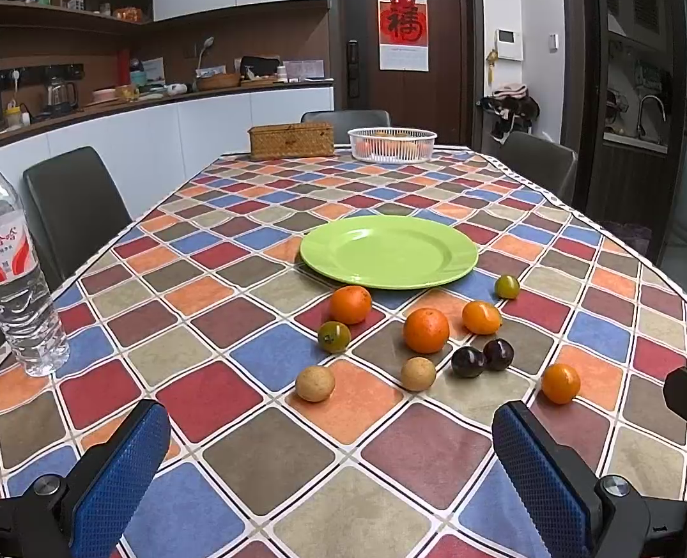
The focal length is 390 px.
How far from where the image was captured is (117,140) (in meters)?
1.334

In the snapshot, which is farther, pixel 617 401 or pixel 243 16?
pixel 243 16

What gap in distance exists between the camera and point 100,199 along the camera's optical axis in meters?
1.075

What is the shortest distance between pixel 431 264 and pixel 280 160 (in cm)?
79.7

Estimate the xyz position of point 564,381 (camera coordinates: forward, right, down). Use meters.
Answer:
(0.256, 0.167, 0.076)

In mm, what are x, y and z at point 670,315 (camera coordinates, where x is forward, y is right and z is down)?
(361, 405, 41)

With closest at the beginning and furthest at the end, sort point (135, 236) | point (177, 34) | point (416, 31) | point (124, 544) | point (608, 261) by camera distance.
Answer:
point (124, 544) < point (608, 261) < point (135, 236) < point (177, 34) < point (416, 31)

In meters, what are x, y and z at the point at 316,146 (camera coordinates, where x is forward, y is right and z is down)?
(1.128, -0.080, -0.395)

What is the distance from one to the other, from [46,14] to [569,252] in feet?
6.336

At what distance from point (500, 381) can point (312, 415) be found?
5.96 inches

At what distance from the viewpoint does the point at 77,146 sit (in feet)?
3.515

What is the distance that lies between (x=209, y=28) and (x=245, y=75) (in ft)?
1.411

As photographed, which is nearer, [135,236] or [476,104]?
[135,236]

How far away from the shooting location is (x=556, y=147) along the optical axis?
0.829m

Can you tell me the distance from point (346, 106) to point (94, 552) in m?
2.602

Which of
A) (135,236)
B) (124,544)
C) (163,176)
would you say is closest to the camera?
(124,544)

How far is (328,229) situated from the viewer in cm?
53.9

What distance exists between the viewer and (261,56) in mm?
2081

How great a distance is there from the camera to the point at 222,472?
0.725 feet

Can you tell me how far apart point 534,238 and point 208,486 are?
55.4cm

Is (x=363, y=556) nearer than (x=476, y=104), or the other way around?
(x=363, y=556)

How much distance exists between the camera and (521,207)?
0.701 meters

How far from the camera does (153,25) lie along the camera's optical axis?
1735 millimetres
